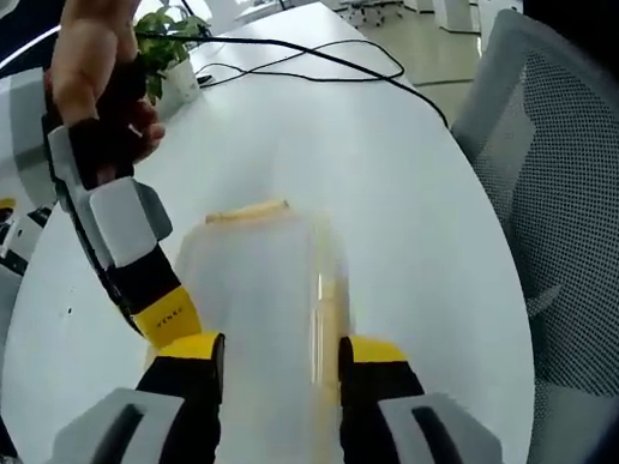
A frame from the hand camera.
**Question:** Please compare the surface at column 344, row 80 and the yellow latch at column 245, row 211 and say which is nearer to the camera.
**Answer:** The yellow latch at column 245, row 211 is closer to the camera.

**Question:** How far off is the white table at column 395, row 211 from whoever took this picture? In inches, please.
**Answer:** It's roughly 8.6 inches from the lens.

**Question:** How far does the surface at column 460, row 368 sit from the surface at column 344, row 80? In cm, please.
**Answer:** roughly 42.2 centimetres

